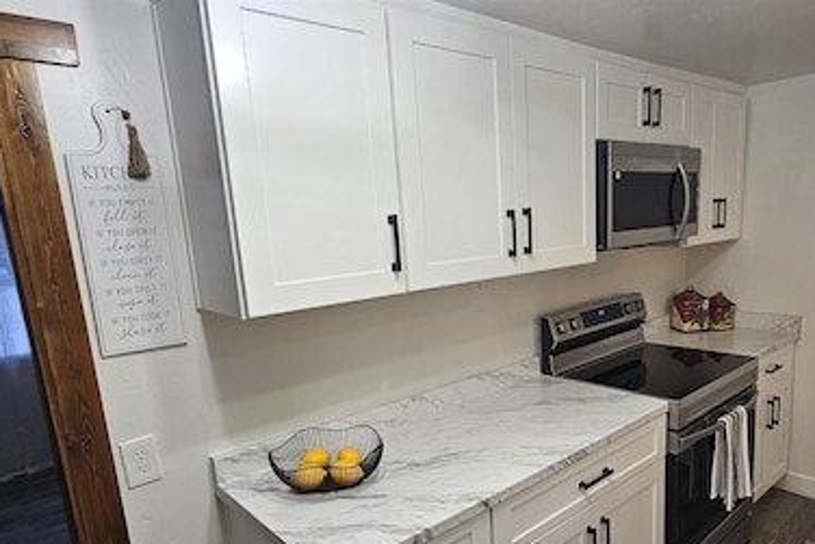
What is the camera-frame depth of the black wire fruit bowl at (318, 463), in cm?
149.2
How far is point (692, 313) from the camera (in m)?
3.064
